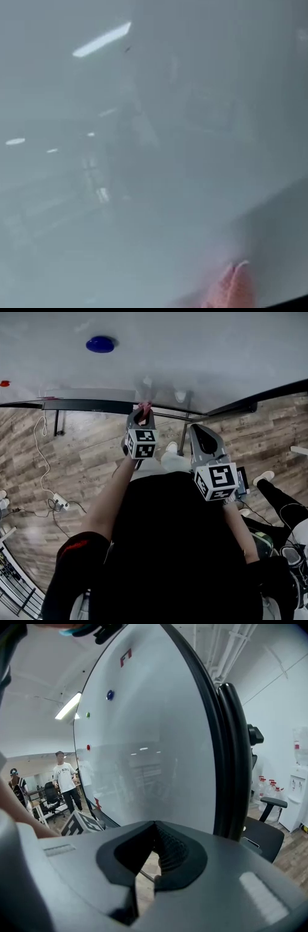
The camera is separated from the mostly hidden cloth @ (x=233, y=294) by 8 cm.
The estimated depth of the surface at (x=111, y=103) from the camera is 10 cm.
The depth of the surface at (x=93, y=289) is 10 cm.
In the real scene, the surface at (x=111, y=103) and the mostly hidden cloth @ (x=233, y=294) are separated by 12 cm, point to point.
